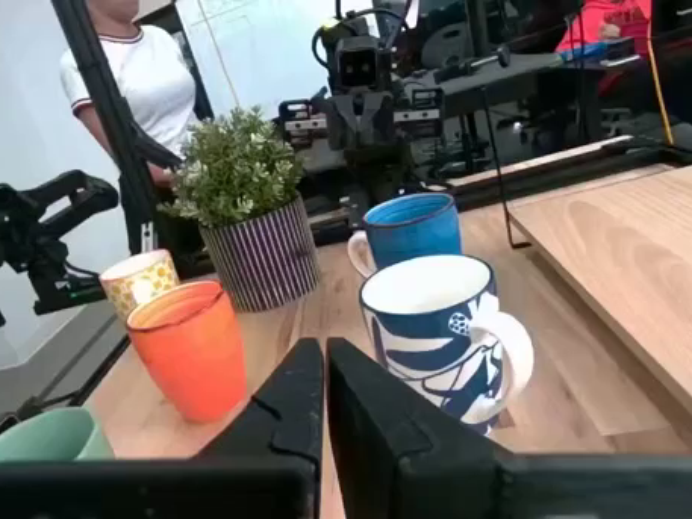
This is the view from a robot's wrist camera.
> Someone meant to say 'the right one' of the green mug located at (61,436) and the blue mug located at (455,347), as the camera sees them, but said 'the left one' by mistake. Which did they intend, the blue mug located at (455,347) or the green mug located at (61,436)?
the blue mug
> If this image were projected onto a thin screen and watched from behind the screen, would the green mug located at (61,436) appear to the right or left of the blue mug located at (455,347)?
right
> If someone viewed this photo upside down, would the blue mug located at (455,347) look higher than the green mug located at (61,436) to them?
no
